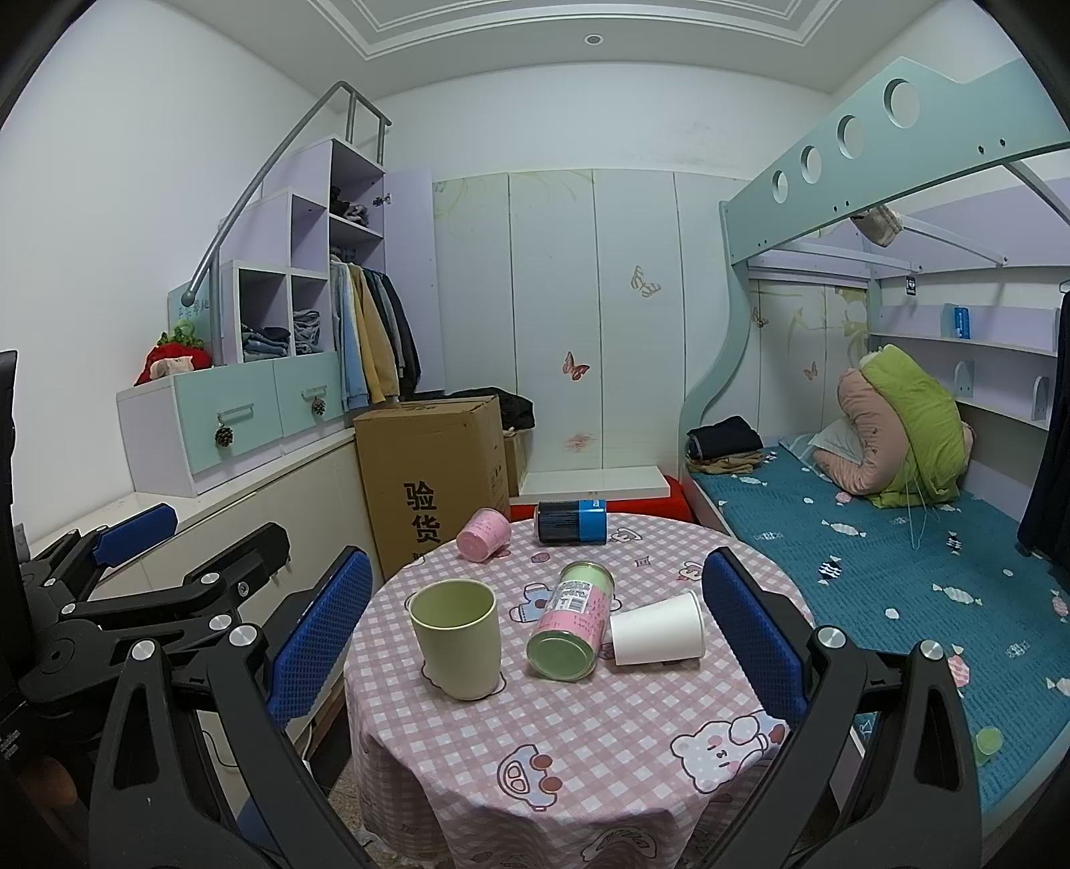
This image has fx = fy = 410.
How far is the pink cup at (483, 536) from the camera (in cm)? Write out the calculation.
Physical span ≈ 8.8 cm
Edge pixels: (465, 558), (502, 515)
Span in pixels = sqrt((502 - 465)^2 + (558 - 515)^2) = 57 px
Depth = focal length * physical span / span in pixels = 410 * 8.8 / 57 = 63.3 cm
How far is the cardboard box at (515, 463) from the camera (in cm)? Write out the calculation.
Physical span ≈ 27.7 cm
Edge pixels: (515, 430), (515, 497)
Span in pixels = 497 - 430 = 67 px
Depth = focal length * physical span / span in pixels = 410 * 27.7 / 67 = 169.5 cm
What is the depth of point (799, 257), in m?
1.604
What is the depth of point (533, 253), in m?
1.807
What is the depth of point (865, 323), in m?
1.663
